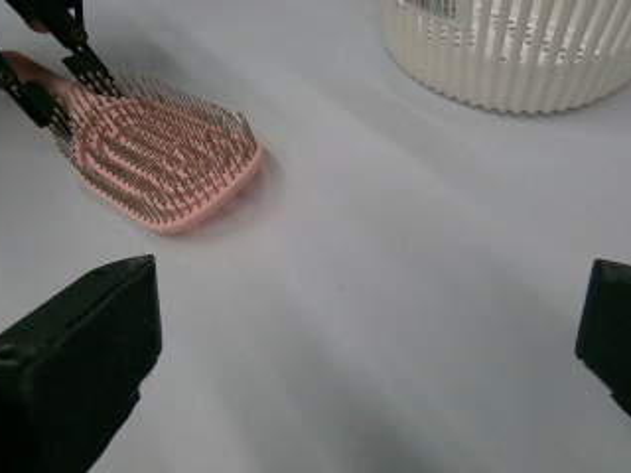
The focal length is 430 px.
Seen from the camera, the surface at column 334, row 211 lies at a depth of 20.0 cm.
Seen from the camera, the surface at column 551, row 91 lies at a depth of 20.1 cm.
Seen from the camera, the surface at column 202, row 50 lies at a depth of 30.5 cm.
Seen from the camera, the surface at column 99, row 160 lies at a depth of 23.1 cm.
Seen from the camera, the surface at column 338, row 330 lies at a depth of 16.4 cm.
